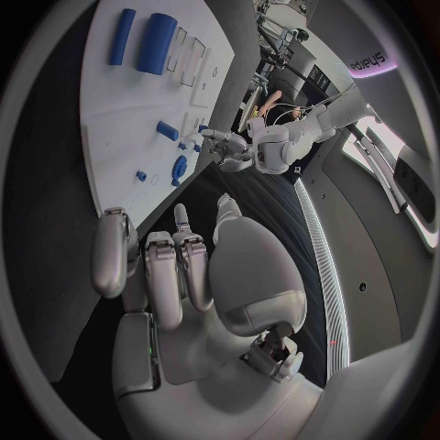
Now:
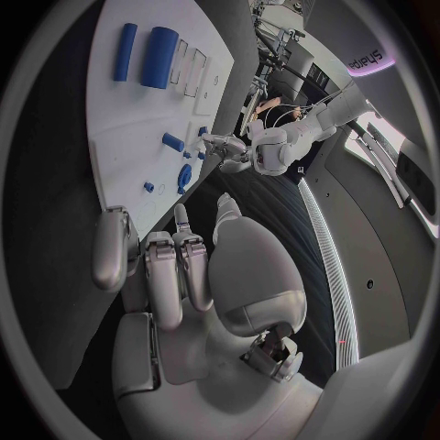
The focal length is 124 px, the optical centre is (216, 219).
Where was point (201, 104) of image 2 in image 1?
[198, 95]
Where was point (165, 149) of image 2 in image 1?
[159, 138]
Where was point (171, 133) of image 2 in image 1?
[166, 121]
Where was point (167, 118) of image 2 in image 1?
[162, 106]
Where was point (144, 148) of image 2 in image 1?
[137, 136]
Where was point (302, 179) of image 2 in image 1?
[299, 179]
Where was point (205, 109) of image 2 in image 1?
[203, 100]
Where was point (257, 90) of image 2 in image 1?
[257, 87]
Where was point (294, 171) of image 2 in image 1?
[291, 171]
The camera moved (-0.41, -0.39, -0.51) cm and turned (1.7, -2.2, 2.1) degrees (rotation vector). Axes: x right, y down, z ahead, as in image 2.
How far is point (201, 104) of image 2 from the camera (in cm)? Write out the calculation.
Match in image 1: (198, 95)
Lens distortion: too large to triangulate
Depth ≈ 23.1 cm
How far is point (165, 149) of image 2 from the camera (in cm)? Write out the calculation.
Match in image 1: (159, 138)
Lens distortion: too large to triangulate
Depth ≈ 19.3 cm
